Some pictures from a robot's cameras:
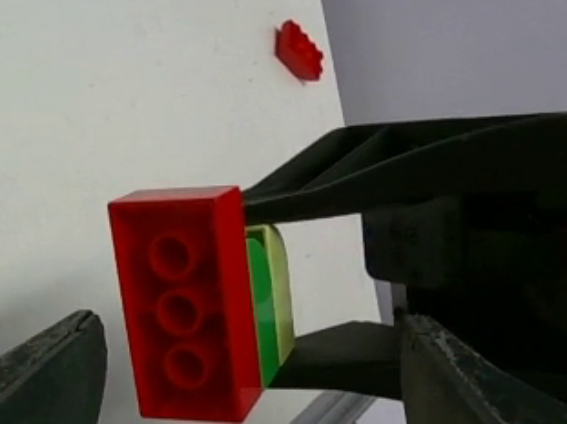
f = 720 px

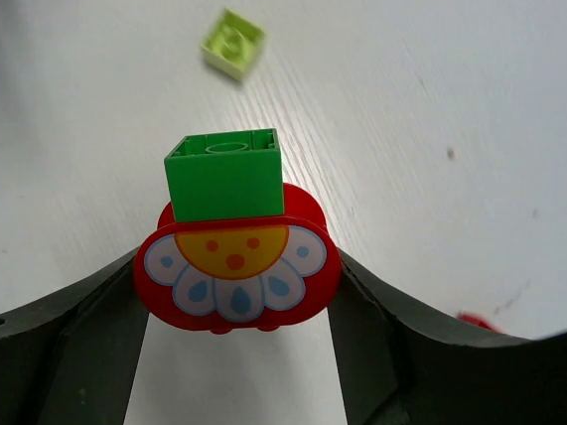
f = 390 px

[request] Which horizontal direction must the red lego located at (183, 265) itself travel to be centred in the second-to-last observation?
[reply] right
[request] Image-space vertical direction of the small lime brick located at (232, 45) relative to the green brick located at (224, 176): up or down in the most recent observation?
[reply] up
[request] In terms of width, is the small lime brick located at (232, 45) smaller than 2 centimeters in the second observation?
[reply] no
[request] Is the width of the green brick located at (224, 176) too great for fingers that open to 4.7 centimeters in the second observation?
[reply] no
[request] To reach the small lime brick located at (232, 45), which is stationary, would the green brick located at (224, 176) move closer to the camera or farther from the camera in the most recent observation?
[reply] farther
